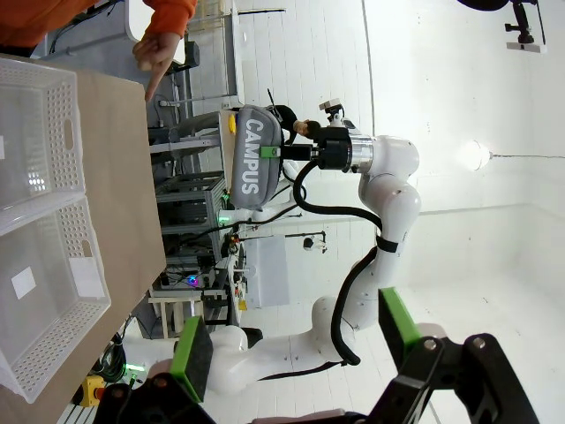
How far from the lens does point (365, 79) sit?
3502 millimetres

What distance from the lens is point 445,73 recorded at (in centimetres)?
337.2

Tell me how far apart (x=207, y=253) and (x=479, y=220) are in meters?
3.696

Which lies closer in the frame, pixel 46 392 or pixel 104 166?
pixel 46 392

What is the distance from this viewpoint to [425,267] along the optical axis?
4.137 metres

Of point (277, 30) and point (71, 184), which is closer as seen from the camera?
point (71, 184)

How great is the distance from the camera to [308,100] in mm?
3631

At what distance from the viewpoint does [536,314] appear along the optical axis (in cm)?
291.8

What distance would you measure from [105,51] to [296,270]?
3208mm

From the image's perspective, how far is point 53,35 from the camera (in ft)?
3.815

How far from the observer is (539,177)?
339.0 centimetres

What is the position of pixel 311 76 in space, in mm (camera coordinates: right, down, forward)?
(420, -1693, 3540)

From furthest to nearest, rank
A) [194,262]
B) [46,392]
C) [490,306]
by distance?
[490,306] → [194,262] → [46,392]

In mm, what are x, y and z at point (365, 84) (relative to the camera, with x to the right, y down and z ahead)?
(1072, -1618, 3524)

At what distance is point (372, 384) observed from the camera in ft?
8.285

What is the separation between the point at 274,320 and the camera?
3.521m

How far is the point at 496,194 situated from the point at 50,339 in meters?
4.865

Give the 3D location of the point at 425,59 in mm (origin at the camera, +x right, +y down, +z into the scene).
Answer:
(1866, -1980, 3343)

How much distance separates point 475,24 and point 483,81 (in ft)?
2.667

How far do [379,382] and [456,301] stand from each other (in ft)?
6.182

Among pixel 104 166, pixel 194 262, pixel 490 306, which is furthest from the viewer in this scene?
pixel 490 306

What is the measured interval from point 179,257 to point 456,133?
11.784 feet

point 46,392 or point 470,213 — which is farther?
point 470,213
